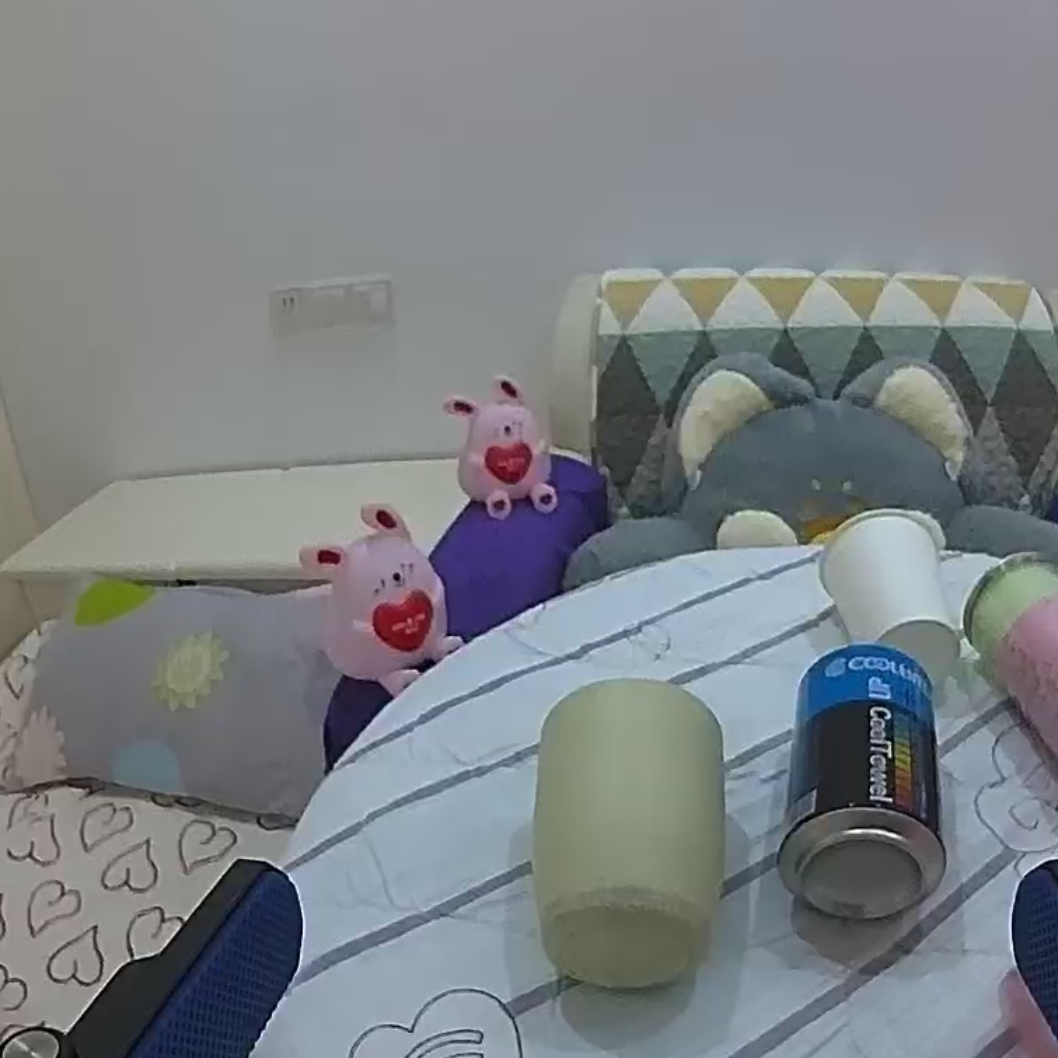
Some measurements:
In pixel coordinates, is x of the white paper cup located at x=883, y=559 minus x of the pale green cup located at x=627, y=837 positive or negative? positive
Passing an item from the spot of the white paper cup located at x=883, y=559 to the spot of the pale green cup located at x=627, y=837, which image direction does it move: left or right? left
If you set aside whichever of the white paper cup located at x=883, y=559 and the pale green cup located at x=627, y=837 is farther from the camera, is the white paper cup located at x=883, y=559 what remains? no
If this photo were flipped upside down, would the white paper cup located at x=883, y=559 appear above the pale green cup located at x=627, y=837? no
